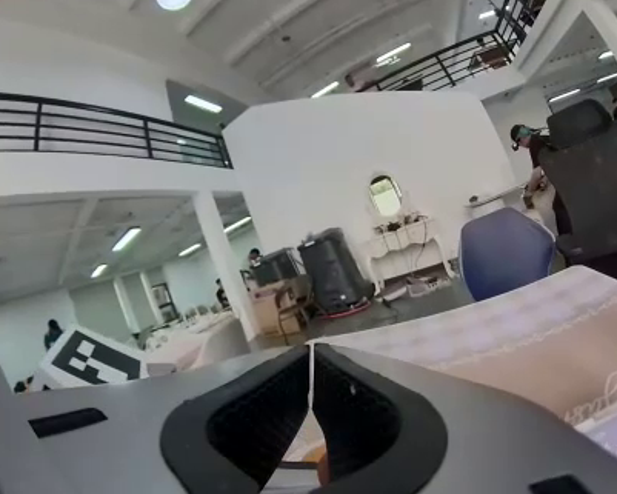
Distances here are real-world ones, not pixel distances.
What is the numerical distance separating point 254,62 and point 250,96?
3.001 feet

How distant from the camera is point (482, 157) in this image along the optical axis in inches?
89.92

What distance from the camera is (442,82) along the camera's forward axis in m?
3.511

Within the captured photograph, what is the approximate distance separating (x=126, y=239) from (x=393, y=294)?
413.5cm

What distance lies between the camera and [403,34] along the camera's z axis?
4.841 meters

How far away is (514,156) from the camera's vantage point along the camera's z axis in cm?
360.4

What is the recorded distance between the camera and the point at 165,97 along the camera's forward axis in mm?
2925

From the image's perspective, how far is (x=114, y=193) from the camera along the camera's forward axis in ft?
6.674

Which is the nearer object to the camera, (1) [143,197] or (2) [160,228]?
(1) [143,197]

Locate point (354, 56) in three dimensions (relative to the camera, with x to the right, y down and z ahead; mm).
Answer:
(1345, -5459, 5399)

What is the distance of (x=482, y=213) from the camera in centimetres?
214.0

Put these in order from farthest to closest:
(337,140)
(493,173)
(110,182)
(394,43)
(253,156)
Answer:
(394,43), (253,156), (337,140), (493,173), (110,182)

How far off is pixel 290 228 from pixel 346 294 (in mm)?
1327

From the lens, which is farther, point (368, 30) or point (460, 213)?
point (368, 30)

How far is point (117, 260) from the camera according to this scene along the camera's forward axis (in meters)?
4.482

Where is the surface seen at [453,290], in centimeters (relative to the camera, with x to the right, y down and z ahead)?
(143.1, 44.2, 208.8)

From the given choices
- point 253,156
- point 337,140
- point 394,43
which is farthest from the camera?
point 394,43

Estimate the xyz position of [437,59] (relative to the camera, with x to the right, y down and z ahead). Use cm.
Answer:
(249.3, -354.7, 330.9)

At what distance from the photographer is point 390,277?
2884 millimetres

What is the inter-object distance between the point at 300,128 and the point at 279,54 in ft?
11.321

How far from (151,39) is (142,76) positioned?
0.999m

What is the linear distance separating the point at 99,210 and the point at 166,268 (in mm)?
4118
